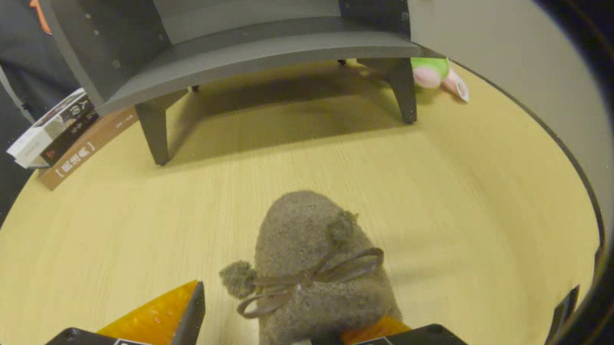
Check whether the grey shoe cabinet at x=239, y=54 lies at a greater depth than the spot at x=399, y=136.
no
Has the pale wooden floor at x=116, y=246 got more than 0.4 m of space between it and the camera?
no
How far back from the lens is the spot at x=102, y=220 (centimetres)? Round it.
23 cm
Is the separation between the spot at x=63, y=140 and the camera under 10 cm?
no
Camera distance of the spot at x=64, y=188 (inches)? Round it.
12 in
